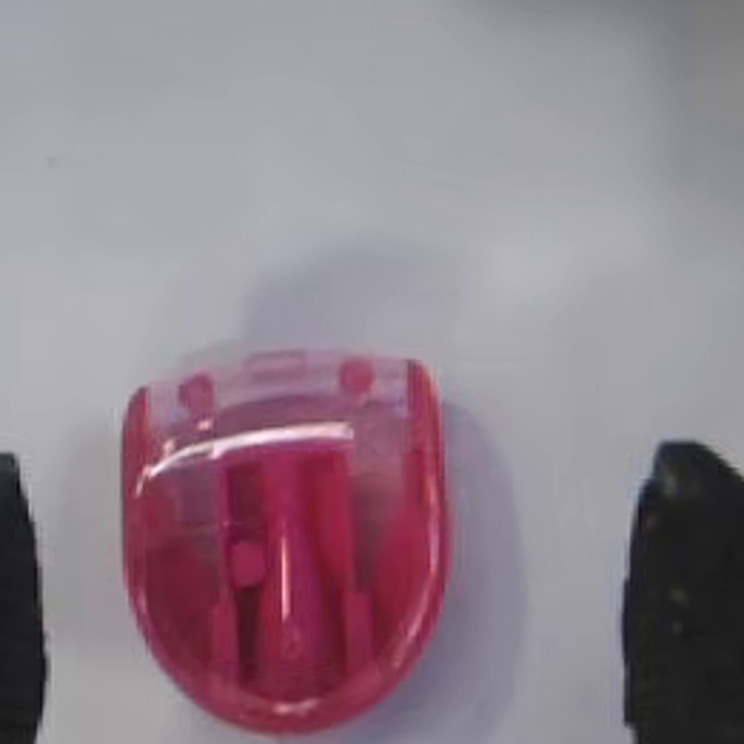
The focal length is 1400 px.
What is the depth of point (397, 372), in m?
0.163
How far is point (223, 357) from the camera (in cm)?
17.8
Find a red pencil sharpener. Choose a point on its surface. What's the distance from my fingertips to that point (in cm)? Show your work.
Where the fingertips would meet: pixel (322, 488), depth: about 12.1 cm
Red pencil sharpener: pixel (283, 474), depth: about 15.7 cm
Ahead = object depth - fingertip depth = 15.7 - 12.1 = 3.6 cm
Right of the fingertips: about -0.5 cm
Down from the fingertips: about 0.6 cm
Straight-line distance = sqrt(ahead^2 + right^2 + down^2) = sqrt(3.6^2 + (-0.5)^2 + 0.6^2) = 3.7 cm
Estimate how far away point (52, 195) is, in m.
0.185
